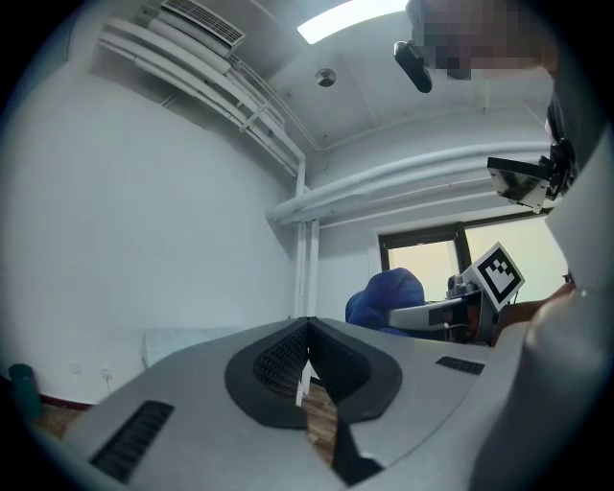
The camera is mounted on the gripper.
Prompt: I'd like the distance from the camera to the spot at pixel (333, 241). Give it in m.
Response: approx. 1.74 m

Prompt: Camera distance of the spot at pixel (367, 298)? Give it in m.
Response: approx. 0.18 m

Prompt: Depth to the spot at pixel (439, 205), please. Give it in m.
Response: approx. 1.17 m

Prompt: From where this photo was taken, how far away is the spot at pixel (365, 270)? Give it in m.
Response: approx. 1.44 m

Prompt: Can you tell how far the spot at pixel (259, 115) is from the camera? Give it in m.
Response: approx. 1.13 m

